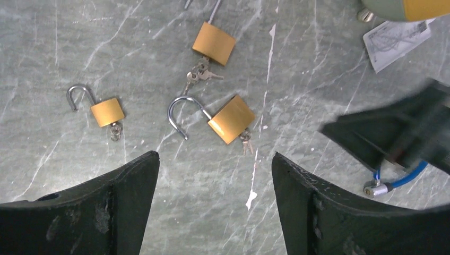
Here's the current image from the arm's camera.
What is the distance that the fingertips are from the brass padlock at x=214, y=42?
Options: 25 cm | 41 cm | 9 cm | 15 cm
25 cm
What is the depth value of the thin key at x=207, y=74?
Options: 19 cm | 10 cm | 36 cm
36 cm
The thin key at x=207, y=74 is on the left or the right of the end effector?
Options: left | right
left
